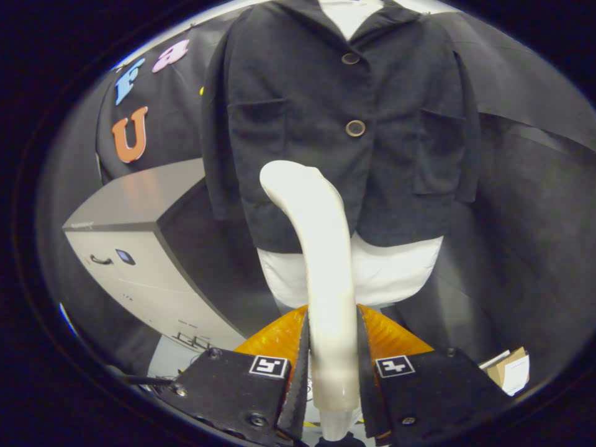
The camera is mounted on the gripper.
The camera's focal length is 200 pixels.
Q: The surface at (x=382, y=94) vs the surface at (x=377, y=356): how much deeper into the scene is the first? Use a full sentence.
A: The depth of the surface at (x=382, y=94) minus the depth of the surface at (x=377, y=356) comes out to 4.3 inches.
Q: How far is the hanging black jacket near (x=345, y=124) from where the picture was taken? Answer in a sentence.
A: As far as I can tell, the hanging black jacket near (x=345, y=124) is 7.9 inches from the camera.
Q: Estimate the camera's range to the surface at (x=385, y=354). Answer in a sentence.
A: The distance between the lens and the surface at (x=385, y=354) is 2.7 inches.
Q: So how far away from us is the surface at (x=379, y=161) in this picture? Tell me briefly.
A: The depth of the surface at (x=379, y=161) is 8.8 inches.
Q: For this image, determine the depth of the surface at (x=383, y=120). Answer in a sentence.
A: The surface at (x=383, y=120) has a depth from the camera of 7.7 inches.
